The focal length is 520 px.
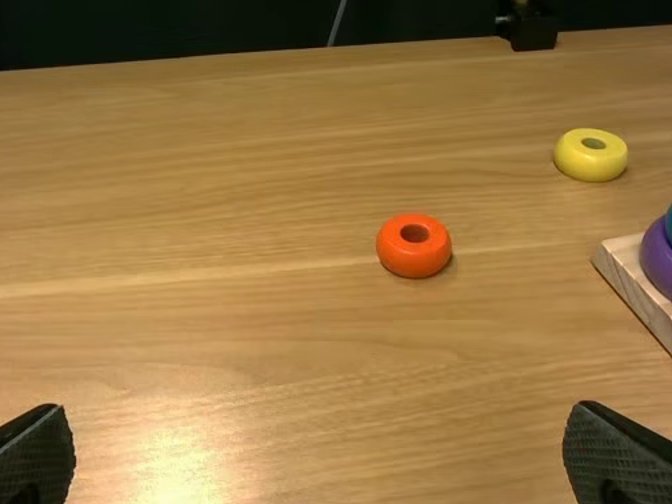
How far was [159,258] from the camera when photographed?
321mm

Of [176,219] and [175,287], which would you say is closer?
[175,287]

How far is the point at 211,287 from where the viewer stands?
0.301 metres

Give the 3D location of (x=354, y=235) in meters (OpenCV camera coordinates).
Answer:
(0.011, -0.011, 0.335)

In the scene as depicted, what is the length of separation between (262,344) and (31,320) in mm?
133

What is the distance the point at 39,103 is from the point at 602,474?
0.555m

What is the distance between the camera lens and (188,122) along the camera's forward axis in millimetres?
453

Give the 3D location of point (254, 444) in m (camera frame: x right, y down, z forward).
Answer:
(-0.036, 0.085, 0.227)

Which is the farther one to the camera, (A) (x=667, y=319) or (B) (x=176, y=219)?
(B) (x=176, y=219)

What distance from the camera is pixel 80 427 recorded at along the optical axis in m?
0.233

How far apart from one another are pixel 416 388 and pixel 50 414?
0.197 metres

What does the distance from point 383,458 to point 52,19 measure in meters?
0.570

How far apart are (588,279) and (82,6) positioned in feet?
1.822

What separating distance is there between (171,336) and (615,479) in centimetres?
23.9

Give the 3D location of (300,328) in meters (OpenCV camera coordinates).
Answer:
(-0.019, 0.041, 0.277)

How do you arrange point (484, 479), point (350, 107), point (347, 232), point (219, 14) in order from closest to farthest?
1. point (484, 479)
2. point (347, 232)
3. point (350, 107)
4. point (219, 14)

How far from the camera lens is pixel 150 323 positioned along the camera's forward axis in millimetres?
281

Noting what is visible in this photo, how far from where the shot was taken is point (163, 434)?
0.231m

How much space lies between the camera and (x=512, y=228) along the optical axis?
339 mm

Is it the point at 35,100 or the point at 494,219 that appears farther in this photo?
the point at 35,100

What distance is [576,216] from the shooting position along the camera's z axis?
34.7 centimetres

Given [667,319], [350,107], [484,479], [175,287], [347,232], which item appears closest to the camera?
[484,479]

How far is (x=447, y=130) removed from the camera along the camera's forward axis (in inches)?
17.14
